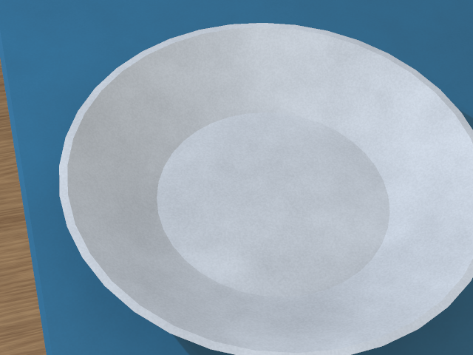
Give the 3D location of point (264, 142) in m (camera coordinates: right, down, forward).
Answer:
(0.011, -0.015, 0.358)

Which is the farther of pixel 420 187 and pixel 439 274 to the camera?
pixel 420 187

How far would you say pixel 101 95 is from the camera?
1.130ft

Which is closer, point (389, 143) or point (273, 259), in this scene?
point (273, 259)

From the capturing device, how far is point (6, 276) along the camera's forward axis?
1.277m

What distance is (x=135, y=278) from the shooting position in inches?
11.68

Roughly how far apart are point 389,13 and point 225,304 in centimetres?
19.0

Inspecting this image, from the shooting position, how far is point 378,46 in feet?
1.332

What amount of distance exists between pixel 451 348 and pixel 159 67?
161mm

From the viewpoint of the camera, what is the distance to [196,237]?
0.325m

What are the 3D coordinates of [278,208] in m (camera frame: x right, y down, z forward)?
(0.016, 0.012, 0.336)

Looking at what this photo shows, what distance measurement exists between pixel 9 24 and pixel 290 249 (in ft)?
0.580

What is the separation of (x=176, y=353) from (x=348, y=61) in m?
0.148

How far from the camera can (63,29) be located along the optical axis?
1.317 ft

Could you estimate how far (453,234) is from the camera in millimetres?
316

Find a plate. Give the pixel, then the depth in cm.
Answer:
(273, 191), 34.2 cm

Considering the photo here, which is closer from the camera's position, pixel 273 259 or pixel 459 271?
pixel 459 271

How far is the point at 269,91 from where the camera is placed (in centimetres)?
37.1
